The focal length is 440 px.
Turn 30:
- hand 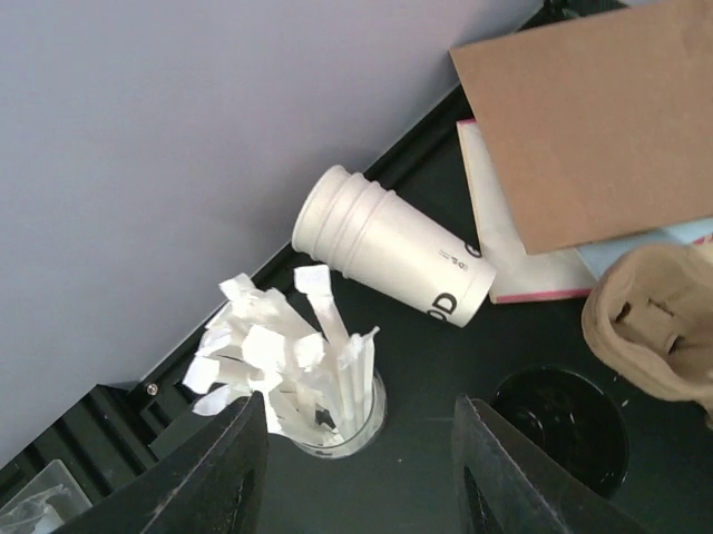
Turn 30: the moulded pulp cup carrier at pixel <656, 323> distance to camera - 35.7 cm.
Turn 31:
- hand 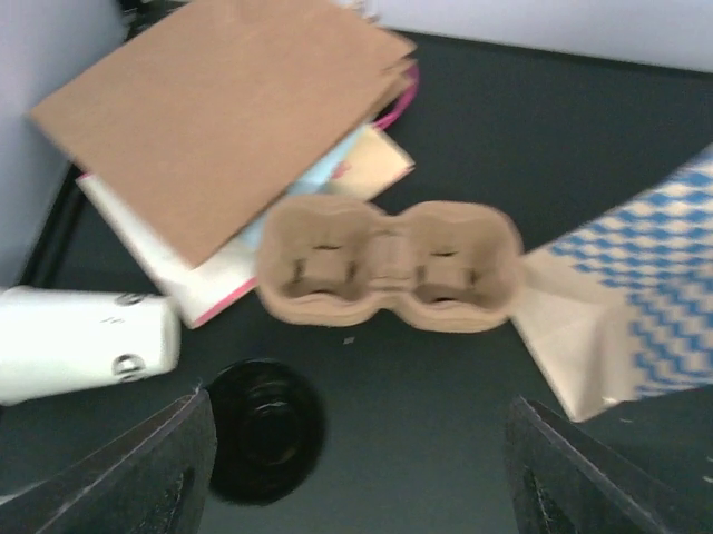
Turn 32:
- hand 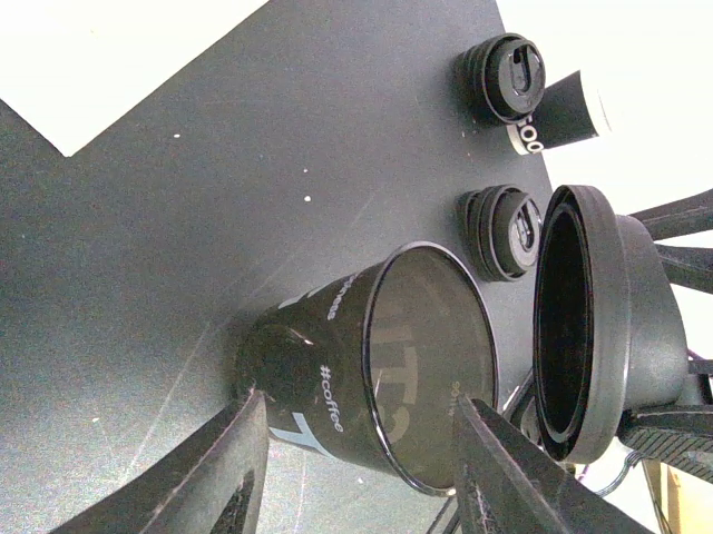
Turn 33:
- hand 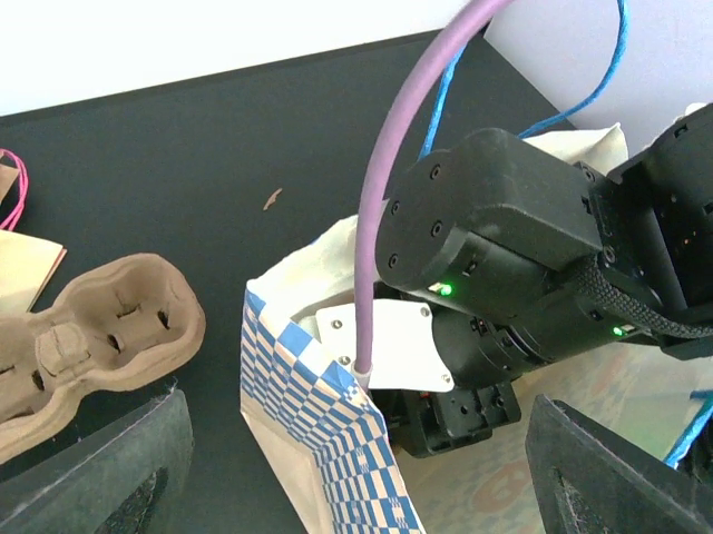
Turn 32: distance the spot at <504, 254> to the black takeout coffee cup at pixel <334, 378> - 27.7 cm.
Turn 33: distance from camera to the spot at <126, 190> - 50.8 cm.
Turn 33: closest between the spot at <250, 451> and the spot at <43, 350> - The spot at <43, 350>.
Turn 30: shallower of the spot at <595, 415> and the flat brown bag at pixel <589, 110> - The spot at <595, 415>.
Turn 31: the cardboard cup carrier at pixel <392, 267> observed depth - 34.5 cm.
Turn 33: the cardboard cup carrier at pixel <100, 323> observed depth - 39.0 cm.
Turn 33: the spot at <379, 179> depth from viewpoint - 13.3 cm.
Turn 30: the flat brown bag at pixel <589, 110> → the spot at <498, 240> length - 16.3 cm.
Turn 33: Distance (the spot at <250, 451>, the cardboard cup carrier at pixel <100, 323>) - 18.0 cm.
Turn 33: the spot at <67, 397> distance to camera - 33.2 cm.
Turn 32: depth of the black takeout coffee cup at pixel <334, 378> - 13.5 cm.
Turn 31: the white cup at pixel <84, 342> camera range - 31.0 cm.
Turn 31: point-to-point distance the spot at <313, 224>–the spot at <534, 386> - 24.5 cm.
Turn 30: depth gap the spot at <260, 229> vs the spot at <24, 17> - 23.9 cm.
